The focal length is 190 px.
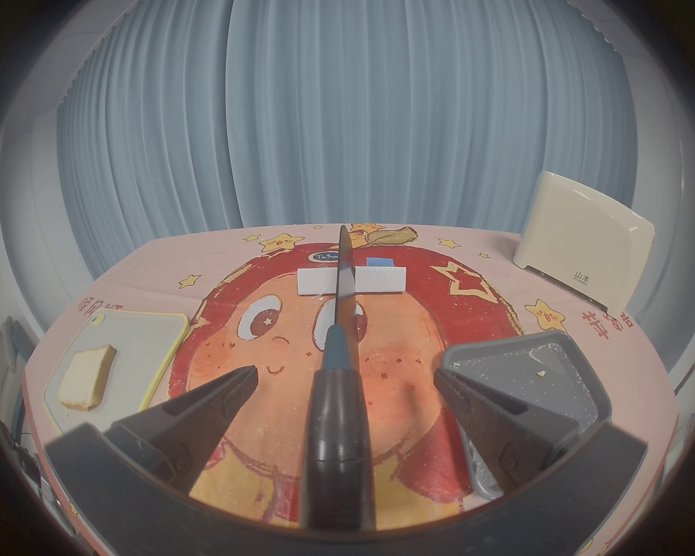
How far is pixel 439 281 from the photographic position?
8.44 inches

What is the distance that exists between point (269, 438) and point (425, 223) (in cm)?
97.1

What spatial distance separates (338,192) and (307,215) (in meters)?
0.206

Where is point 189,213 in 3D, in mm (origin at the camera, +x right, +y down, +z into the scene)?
(-941, -382, 877)

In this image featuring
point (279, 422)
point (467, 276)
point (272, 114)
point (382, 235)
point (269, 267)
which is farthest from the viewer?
point (272, 114)

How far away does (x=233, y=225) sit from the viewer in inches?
34.73

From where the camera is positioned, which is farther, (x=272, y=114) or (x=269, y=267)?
(x=272, y=114)

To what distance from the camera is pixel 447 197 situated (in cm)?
77.4

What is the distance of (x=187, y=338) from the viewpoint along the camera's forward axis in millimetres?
143

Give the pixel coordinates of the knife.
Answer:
(344, 289)

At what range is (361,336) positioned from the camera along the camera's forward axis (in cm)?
15.3

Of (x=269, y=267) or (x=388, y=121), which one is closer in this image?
(x=269, y=267)

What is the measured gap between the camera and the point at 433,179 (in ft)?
2.516

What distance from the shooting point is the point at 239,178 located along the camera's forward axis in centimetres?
74.2

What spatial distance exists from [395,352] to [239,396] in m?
0.110

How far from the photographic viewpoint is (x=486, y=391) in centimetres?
6.0

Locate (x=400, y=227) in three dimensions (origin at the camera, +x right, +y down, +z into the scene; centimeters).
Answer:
(11.0, -10.5, 37.7)

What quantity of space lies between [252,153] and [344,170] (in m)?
0.439
